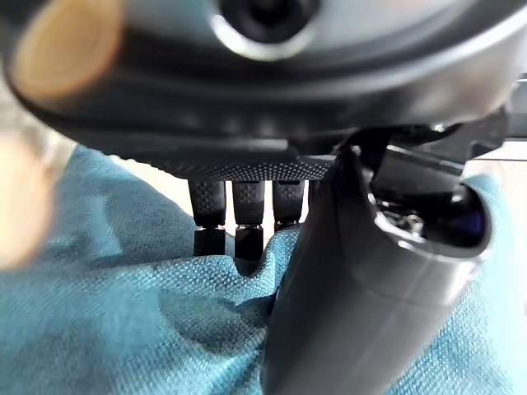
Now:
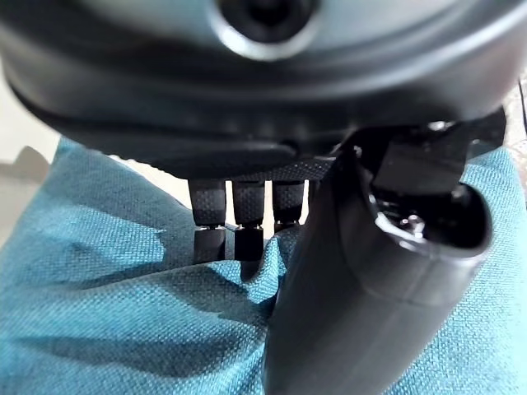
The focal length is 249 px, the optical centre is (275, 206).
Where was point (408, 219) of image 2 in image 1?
on the gripper
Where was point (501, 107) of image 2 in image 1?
on the gripper
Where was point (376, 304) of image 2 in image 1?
on the gripper
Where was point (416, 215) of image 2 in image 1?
on the gripper
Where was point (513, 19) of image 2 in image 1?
on the gripper
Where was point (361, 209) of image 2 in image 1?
on the gripper
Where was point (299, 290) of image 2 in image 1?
on the gripper
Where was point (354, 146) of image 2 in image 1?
on the gripper
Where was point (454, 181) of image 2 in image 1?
on the gripper
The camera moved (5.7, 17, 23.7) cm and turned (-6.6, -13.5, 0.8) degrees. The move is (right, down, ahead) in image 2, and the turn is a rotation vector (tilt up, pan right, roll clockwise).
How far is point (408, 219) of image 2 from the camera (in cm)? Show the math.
Match in image 1: it moves with the camera, so can't triangulate
Estimated depth: about 7.2 cm
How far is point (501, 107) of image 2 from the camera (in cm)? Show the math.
Match in image 1: it moves with the camera, so can't triangulate
Estimated depth: about 7.0 cm
